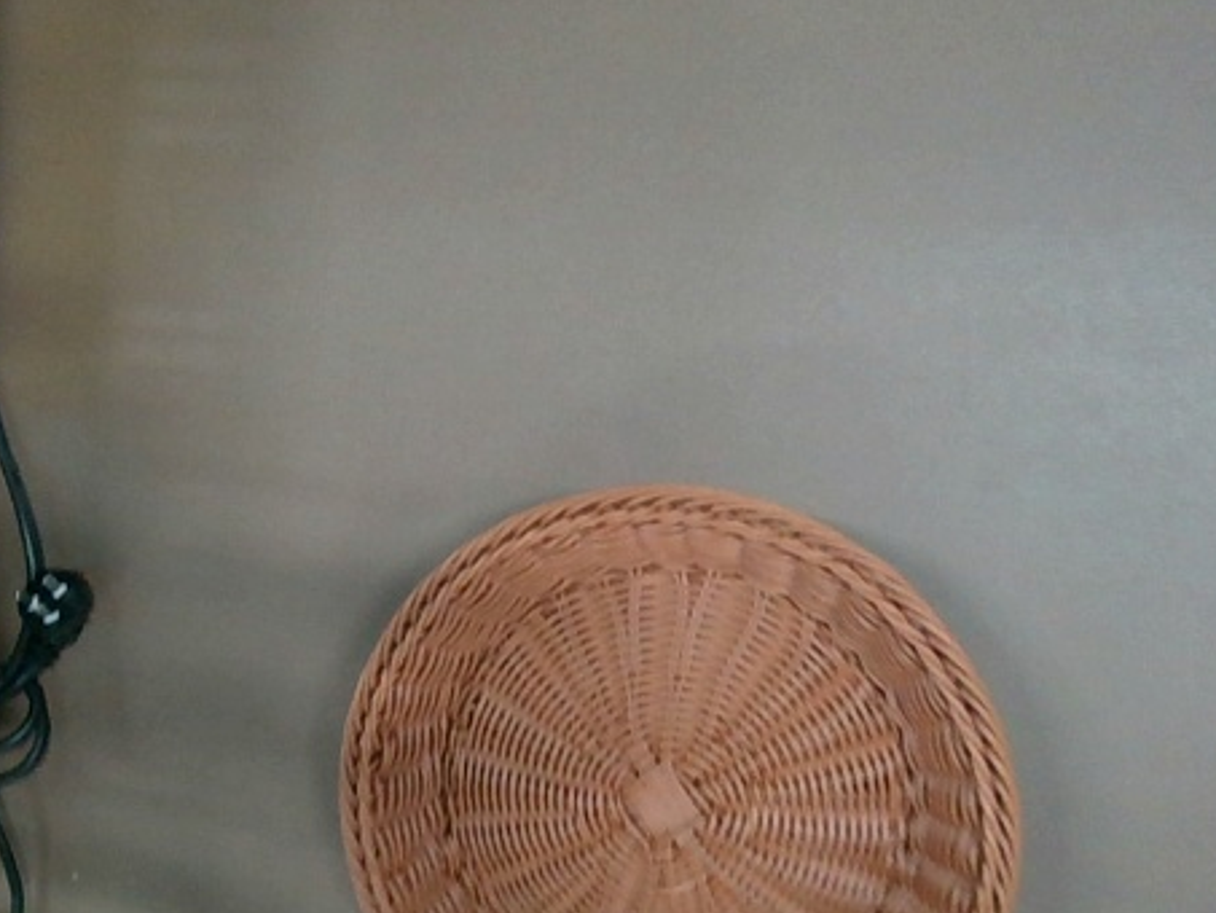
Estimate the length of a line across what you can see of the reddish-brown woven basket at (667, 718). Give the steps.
True span ~ 28.9 cm
Edges: (361, 902), (988, 705)
Span in the image = sqrt((988 - 361)**2 + (902 - 705)**2) = 657 px
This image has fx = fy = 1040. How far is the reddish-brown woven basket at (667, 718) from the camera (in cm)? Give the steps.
Depth = focal length * true span / span in the image = 1040 * 28.9 / 657 = 45.7 cm
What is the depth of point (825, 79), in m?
0.444
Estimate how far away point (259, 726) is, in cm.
56.4
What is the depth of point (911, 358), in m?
0.450
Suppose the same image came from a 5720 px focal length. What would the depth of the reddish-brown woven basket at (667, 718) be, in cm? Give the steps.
Depth = focal length * true span / span in the image = 5720 * 28.9 / 657 = 251.6 cm
